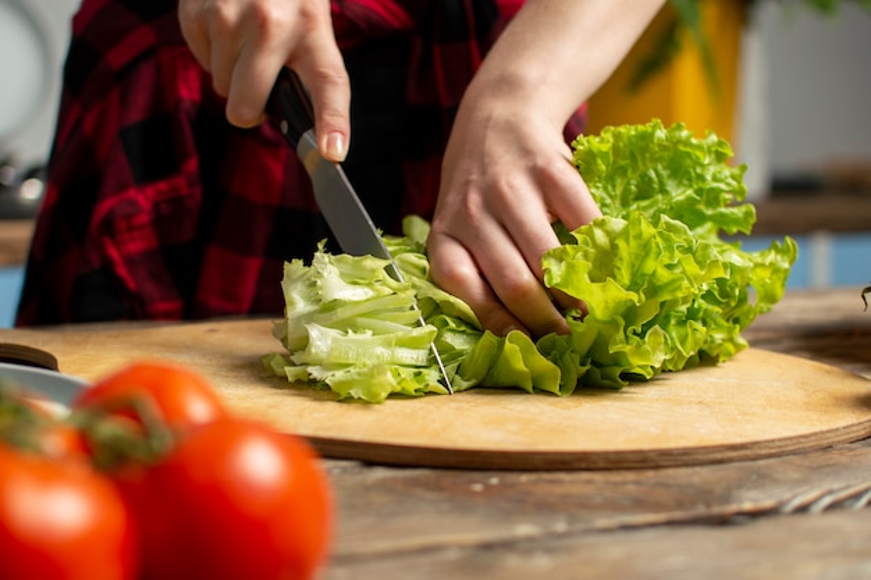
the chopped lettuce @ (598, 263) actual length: 33.6 centimetres
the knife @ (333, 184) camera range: 114.6 centimetres
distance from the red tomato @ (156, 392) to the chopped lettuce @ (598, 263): 38.5 centimetres
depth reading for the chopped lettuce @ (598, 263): 105.2 centimetres
